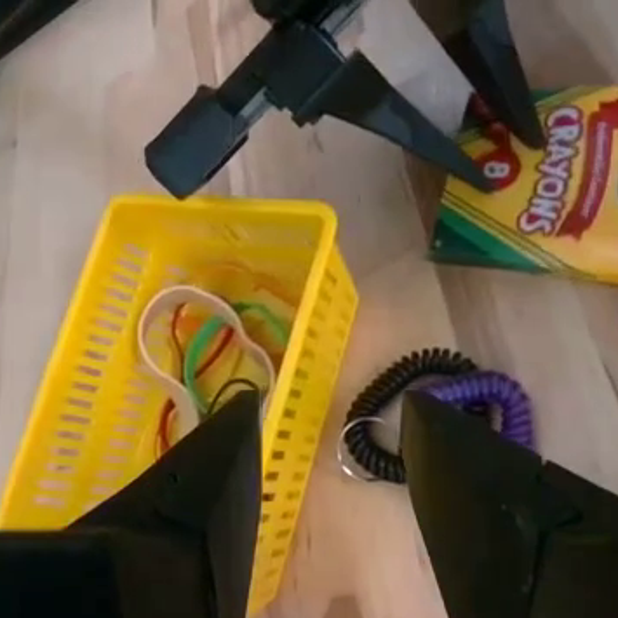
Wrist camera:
how far left or right do the fingers have to go to be in line with the yellow basket at <166, 237>
[cm]
left: 6.5 centimeters
Along the approach direction, how far is the purple coil at <483, 389> past the fingertips in cm?
7.6 centimeters
Operator question: is the black coil at <434, 362> on the right of the gripper? True or false?
true
How far should I advance the hand so its fingertips are level with the black coil at <434, 362> in cm?
9.5 centimeters
Moving forward 19 centimeters along where it's aimed, does the hand stay short of the yellow basket at <166, 237>? True or false?
false
For alignment with the purple coil at <483, 389>, would you move the gripper left or right?
right
